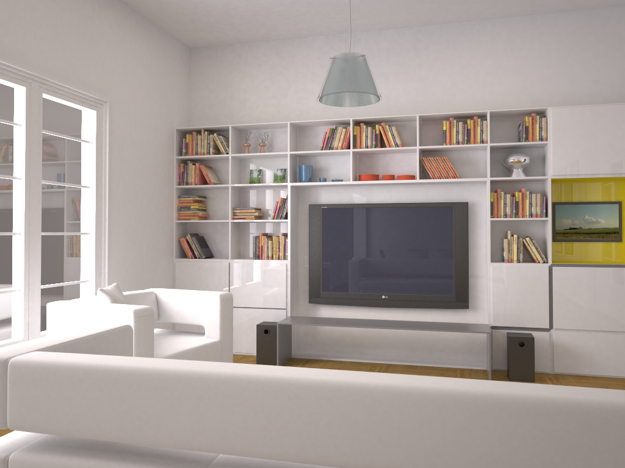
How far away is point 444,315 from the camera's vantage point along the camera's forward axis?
5.53 meters

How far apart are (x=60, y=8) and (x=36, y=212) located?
1.66 m

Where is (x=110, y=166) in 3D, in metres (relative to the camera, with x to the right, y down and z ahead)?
(-1.84, -0.52, 4.93)

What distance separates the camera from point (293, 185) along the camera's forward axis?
5694 millimetres

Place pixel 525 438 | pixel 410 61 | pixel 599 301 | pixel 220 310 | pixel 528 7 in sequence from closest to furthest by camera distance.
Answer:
pixel 525 438 → pixel 220 310 → pixel 599 301 → pixel 528 7 → pixel 410 61

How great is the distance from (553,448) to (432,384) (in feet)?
1.16

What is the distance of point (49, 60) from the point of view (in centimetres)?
420

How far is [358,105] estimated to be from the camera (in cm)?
406

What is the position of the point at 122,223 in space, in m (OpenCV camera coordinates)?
(-1.79, 0.01, 5.11)

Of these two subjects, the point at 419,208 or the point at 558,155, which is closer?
the point at 558,155

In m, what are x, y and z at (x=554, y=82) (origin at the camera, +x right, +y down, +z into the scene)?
(2.41, -1.40, 5.38)

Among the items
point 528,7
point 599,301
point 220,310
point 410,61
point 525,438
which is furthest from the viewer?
point 410,61

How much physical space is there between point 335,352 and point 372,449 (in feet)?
14.1

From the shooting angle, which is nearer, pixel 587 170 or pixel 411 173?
pixel 587 170

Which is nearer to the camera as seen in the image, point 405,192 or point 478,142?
point 478,142

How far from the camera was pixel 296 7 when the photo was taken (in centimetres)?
525

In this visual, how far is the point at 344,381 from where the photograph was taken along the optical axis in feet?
5.37

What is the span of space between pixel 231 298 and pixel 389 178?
85.6 inches

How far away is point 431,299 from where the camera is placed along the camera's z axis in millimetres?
5491

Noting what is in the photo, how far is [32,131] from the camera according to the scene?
13.2 ft

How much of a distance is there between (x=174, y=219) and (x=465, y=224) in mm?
3133

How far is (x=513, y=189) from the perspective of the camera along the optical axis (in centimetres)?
538

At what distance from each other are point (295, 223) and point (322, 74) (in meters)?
1.69
